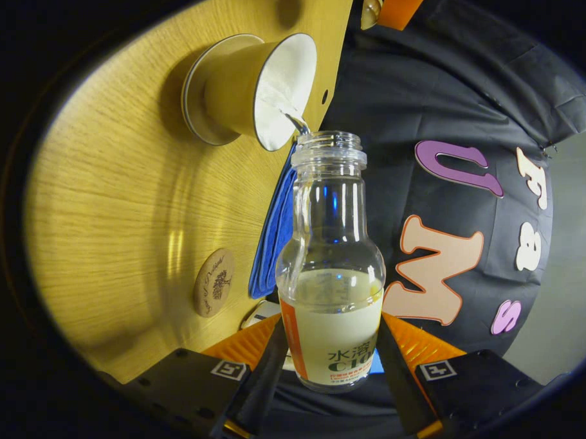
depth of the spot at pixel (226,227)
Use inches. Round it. Approx. 9 in.
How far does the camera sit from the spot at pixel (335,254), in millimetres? Approx. 91 mm.
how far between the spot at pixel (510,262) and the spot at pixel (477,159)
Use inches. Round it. Approx. 20 in.
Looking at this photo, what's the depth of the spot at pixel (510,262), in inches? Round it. Approx. 17 in.
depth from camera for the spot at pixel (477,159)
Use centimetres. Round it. Approx. 50 cm.
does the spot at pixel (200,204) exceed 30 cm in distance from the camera No.
